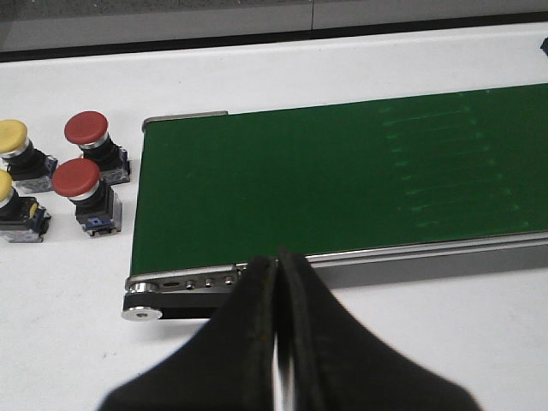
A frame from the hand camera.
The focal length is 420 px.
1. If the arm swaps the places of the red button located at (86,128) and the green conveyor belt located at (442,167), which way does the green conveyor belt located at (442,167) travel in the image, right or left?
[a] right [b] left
b
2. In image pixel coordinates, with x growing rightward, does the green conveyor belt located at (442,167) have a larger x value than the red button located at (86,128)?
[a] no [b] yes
b
